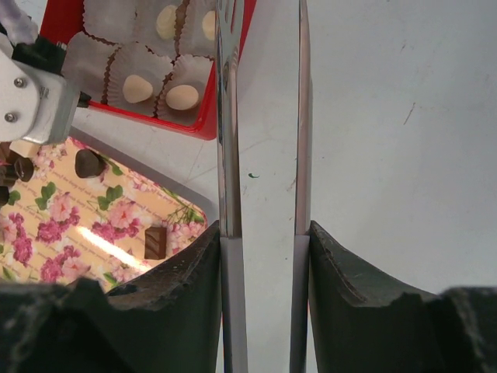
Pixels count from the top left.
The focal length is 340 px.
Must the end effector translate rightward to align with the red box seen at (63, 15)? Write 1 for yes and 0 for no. 0
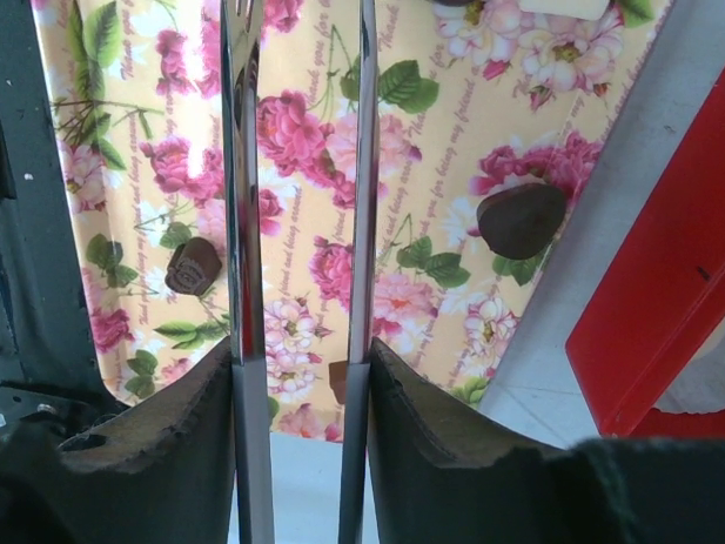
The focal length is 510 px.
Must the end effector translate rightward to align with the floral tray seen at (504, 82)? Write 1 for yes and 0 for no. 1
